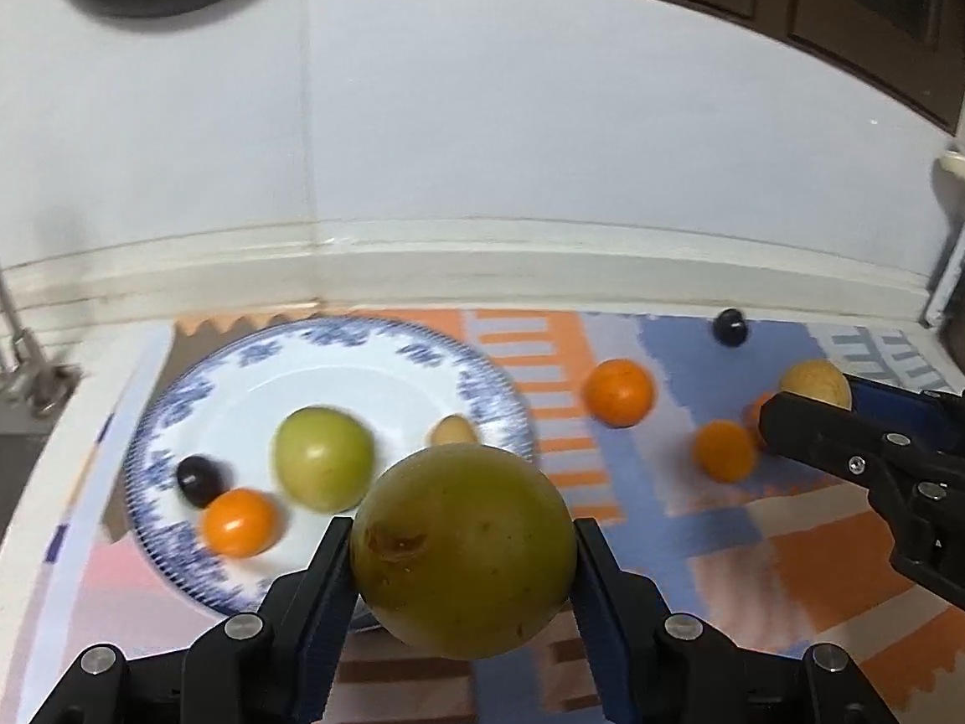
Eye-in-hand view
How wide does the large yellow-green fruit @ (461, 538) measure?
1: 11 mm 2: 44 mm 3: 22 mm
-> 2
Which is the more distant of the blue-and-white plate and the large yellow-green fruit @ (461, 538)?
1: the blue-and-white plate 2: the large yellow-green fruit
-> 1
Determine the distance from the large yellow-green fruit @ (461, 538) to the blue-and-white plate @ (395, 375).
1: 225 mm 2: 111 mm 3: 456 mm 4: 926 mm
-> 1
